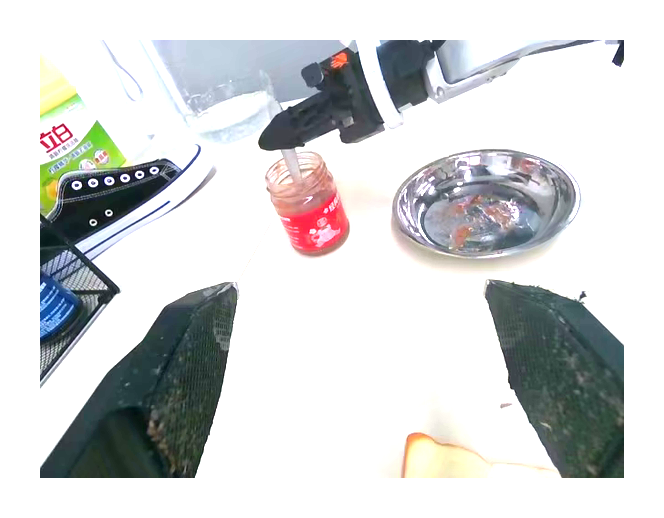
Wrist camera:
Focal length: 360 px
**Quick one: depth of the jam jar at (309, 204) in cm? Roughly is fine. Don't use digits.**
thirty-one centimetres

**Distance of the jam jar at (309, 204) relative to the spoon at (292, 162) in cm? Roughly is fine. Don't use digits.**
four centimetres

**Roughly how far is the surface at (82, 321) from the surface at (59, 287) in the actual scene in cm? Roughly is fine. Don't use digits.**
four centimetres

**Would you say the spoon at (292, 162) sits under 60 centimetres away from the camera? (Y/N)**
Y

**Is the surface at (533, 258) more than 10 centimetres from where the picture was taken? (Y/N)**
Y

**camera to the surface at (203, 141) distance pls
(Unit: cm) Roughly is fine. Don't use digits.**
sixty-two centimetres

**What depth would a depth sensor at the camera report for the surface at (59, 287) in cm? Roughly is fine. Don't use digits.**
thirty-seven centimetres

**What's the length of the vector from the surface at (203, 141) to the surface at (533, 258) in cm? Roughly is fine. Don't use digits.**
fifty-five centimetres

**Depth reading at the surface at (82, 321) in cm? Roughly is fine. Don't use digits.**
thirty-eight centimetres

